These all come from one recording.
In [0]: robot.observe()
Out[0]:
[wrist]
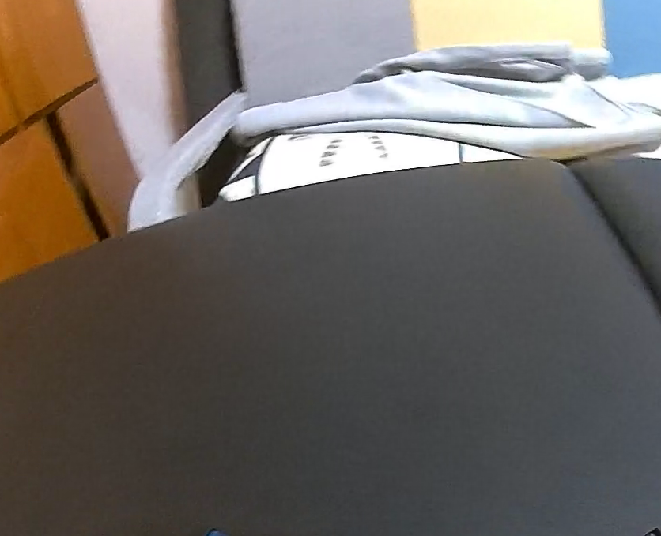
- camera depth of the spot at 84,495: 24.7 cm
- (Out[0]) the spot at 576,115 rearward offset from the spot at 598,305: 44.6 cm
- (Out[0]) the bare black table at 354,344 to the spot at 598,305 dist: 15.0 cm
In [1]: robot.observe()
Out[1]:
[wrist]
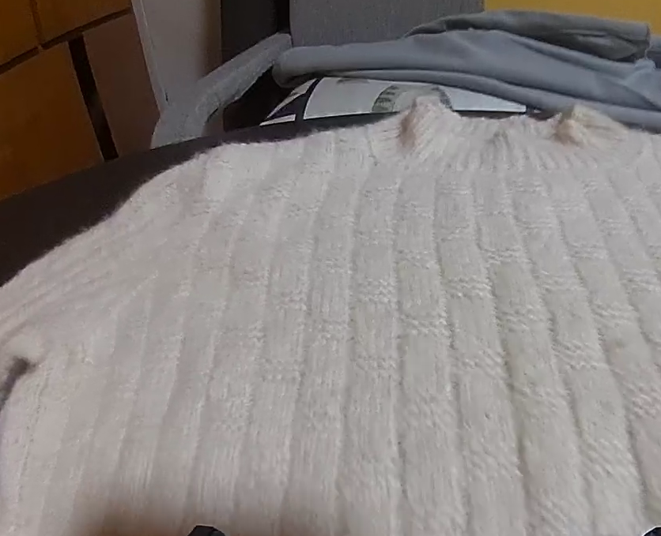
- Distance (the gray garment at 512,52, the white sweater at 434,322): 67.7 cm
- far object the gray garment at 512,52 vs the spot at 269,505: The gray garment at 512,52
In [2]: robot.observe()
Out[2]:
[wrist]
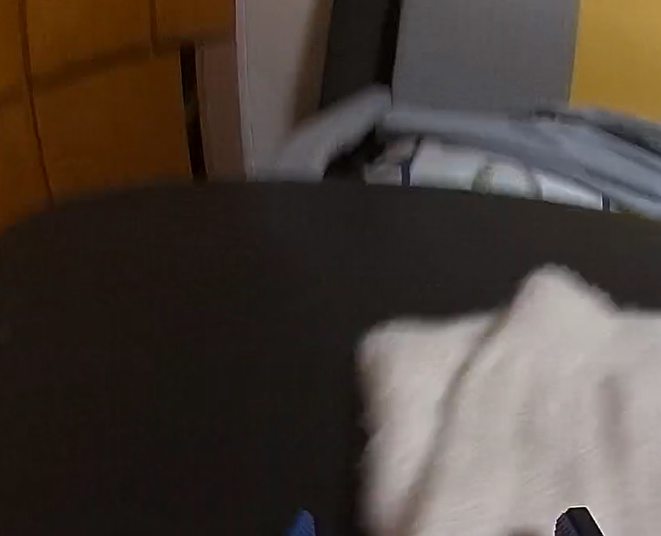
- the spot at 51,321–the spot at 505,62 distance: 95.6 cm
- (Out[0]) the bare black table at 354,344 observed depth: 28.7 cm
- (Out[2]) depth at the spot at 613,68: 84.8 cm
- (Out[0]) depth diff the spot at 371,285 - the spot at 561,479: 15.2 cm
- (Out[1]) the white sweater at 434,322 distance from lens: 16.8 cm
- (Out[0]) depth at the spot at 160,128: 142.1 cm
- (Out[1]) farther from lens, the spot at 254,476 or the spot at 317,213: The spot at 317,213
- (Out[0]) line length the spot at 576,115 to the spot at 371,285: 58.9 cm
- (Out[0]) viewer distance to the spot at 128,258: 48.8 cm
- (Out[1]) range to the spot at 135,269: 23.9 cm
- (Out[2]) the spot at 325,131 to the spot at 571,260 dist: 51.2 cm
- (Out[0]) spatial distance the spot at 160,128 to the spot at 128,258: 107.7 cm
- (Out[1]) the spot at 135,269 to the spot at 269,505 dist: 15.6 cm
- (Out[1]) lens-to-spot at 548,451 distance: 11.9 cm
